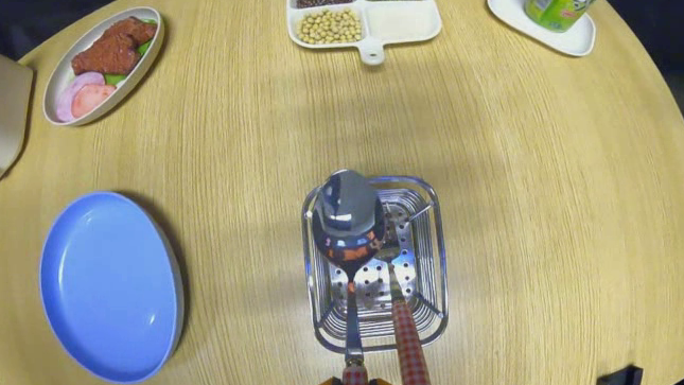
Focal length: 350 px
Checking: how far is the blue plate at (108,284) from my camera right now? (in inches)
11.2 inches.

Checking: how far is point (570,373) from my camera right now? (in inches)
9.0 inches.

Checking: how far is point (623,145) from my camera right now? (in inches)
10.8 inches.

Checking: how far is point (155,40) from my camera right now? (in inches)
12.8 inches.

Checking: how far is the round wooden tabletop at (549,199) from my camera right now? (in inches)
10.7 inches.

Checking: how far is the white divided tray at (401,20) from my camera right now? (in inches)
12.3 inches.

How far into the scene is point (117,34), counting from the camera? (in inches)
13.1 inches.

So how far away from us is point (638,202) in this picture? (in inches)
10.2 inches.

